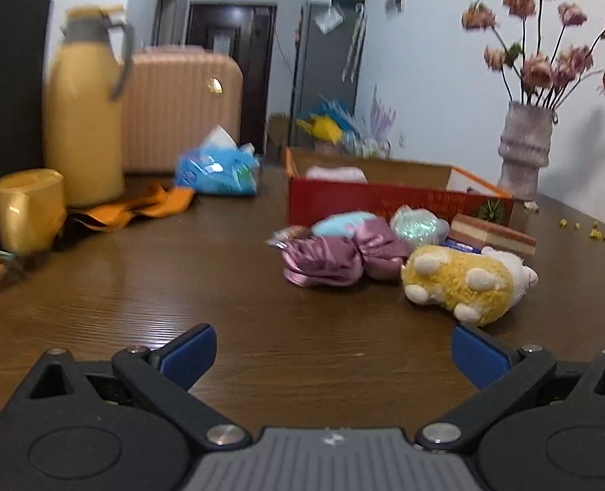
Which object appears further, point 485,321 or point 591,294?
point 591,294

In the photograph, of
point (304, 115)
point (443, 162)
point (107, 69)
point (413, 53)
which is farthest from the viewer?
point (304, 115)

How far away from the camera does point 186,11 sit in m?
4.00

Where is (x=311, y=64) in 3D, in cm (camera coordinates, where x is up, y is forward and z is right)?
(159.2, 297.5, 5.4)

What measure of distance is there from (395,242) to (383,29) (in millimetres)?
2636

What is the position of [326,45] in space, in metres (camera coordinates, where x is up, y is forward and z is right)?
(1.756, 2.912, 0.184)

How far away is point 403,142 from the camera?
2.10 metres

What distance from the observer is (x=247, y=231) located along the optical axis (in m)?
0.46

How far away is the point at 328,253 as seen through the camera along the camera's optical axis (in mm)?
326

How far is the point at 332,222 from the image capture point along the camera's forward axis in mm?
417

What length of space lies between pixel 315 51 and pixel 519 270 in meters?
3.16

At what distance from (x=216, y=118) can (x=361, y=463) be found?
26.89 inches

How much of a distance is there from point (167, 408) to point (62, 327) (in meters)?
0.24

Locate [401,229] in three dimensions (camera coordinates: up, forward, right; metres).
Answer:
(0.018, 0.397, 0.109)

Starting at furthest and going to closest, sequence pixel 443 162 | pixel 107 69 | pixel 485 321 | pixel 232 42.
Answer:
pixel 232 42 > pixel 443 162 > pixel 107 69 > pixel 485 321

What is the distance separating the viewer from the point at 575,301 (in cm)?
33.9

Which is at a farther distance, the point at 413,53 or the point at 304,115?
the point at 304,115

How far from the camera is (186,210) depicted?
20.41 inches

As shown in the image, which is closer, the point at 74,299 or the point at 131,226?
the point at 74,299

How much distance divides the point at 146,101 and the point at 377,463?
0.71 m

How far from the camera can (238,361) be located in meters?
0.24

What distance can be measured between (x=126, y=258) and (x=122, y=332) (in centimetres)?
13.0

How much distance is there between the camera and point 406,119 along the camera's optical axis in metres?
2.04
